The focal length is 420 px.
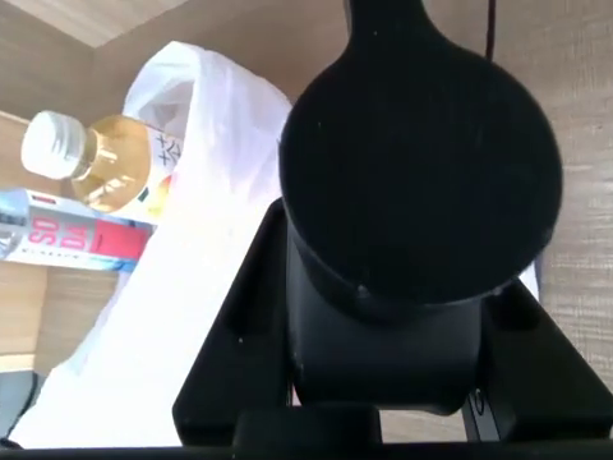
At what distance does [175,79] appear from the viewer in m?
0.33

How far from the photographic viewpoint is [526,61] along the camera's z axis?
0.844ft

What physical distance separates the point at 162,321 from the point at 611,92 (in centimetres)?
32.3

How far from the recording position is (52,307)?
52.1 centimetres

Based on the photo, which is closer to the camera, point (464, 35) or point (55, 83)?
point (464, 35)

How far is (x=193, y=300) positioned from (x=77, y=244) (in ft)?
0.37

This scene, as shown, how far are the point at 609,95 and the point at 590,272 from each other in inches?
4.07

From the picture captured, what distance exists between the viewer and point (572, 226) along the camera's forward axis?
22.4 cm

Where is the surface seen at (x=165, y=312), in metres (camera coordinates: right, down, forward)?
(-0.102, 0.060, 0.304)

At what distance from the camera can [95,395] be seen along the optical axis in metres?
0.29

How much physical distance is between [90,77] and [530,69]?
552 mm

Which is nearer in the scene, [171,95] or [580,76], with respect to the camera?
[580,76]

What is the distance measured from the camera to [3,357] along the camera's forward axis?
1.809ft

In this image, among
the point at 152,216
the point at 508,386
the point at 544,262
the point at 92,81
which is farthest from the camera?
the point at 92,81

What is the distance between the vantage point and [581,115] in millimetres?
233

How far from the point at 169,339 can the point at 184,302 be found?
0.03 metres

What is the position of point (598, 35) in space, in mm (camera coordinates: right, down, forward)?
(175, -117, 237)

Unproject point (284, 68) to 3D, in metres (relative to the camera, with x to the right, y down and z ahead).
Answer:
(-0.021, -0.150, 0.382)

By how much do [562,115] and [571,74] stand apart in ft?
0.09

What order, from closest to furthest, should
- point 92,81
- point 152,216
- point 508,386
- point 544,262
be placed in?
point 508,386 < point 544,262 < point 152,216 < point 92,81

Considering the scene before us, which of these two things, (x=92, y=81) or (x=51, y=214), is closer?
(x=51, y=214)

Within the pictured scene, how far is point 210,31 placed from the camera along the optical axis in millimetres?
448

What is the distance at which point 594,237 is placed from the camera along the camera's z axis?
0.713 feet
